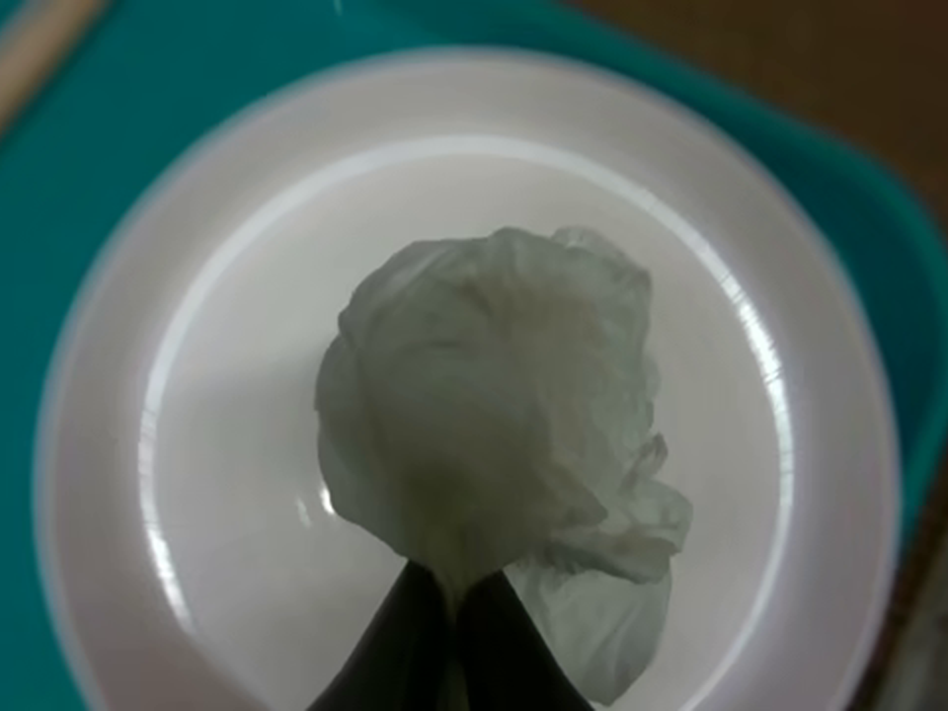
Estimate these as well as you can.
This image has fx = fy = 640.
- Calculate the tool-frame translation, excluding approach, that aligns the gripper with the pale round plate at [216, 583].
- 5.0 centimeters to the left, 2.9 centimeters down
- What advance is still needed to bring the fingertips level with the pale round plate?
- approx. 3.1 centimeters
